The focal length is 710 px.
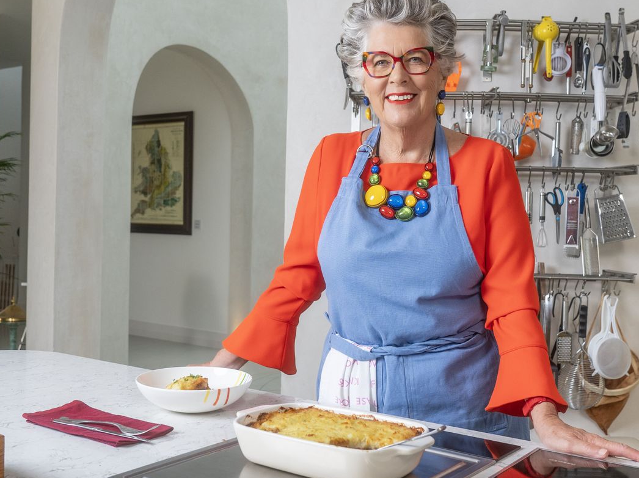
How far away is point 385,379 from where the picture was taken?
4.76ft

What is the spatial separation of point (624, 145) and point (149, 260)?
578 cm

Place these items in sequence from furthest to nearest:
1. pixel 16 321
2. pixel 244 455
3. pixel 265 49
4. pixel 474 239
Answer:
1. pixel 265 49
2. pixel 16 321
3. pixel 474 239
4. pixel 244 455

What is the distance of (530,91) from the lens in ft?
8.96

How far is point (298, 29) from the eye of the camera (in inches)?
111

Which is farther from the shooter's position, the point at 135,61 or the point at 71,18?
the point at 135,61

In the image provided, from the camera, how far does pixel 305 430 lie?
0.96m

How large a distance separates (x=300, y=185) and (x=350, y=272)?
1376 mm

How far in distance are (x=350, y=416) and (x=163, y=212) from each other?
6615mm

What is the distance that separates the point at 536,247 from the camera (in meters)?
2.77

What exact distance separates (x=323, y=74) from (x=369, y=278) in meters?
1.54

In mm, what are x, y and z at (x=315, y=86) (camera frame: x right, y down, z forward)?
(-16, -607, 2812)

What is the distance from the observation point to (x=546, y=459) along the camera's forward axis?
42.6 inches

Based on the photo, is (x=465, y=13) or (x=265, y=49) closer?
(x=465, y=13)

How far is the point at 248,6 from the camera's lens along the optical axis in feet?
20.4

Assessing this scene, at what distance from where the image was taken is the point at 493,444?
115 cm

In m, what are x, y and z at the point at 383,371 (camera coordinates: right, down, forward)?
(0.13, 0.27, 1.46)

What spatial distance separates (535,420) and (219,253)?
592cm

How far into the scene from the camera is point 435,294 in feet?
4.62

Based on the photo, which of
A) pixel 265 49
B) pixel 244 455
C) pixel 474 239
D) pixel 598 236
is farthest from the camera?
pixel 265 49

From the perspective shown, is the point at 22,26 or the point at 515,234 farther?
the point at 22,26

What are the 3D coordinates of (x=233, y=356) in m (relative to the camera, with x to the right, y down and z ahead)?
(-0.19, 0.25, 1.54)

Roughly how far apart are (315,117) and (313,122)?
2 cm
